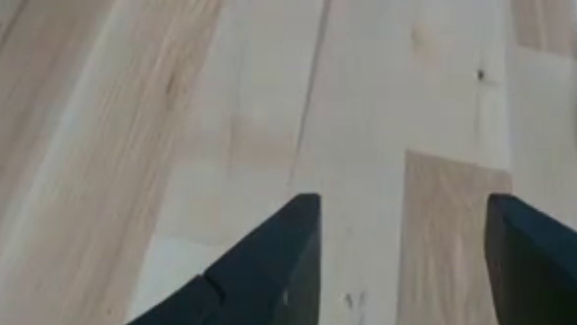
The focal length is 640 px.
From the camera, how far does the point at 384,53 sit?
27.9 cm

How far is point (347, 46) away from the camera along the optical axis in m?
0.28

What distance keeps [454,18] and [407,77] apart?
0.05m

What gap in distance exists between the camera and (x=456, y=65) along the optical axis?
11.13 inches

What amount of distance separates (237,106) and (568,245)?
0.18 meters

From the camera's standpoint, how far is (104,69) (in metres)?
0.25

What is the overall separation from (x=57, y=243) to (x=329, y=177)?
0.318 ft

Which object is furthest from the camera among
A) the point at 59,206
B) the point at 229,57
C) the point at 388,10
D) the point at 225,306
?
the point at 388,10

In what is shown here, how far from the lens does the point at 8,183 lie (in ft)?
0.74

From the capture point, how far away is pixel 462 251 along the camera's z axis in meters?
0.24

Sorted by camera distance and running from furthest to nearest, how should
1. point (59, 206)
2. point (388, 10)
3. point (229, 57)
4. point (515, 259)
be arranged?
point (388, 10) > point (229, 57) > point (59, 206) > point (515, 259)

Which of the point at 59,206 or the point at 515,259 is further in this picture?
the point at 59,206

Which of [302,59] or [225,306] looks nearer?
[225,306]

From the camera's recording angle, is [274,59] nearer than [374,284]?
No

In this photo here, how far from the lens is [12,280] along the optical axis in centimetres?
20.9

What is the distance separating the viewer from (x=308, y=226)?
3.61 inches

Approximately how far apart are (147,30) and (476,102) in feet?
0.47

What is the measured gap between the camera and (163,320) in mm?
67

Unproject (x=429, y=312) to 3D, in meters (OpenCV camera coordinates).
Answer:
(0.050, 0.052, 0.222)

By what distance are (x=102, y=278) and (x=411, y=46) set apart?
0.16m

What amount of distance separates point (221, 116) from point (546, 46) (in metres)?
0.16

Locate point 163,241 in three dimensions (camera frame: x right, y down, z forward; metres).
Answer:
(-0.042, 0.026, 0.222)

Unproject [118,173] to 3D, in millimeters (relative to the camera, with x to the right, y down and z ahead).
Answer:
(-60, 3, 232)
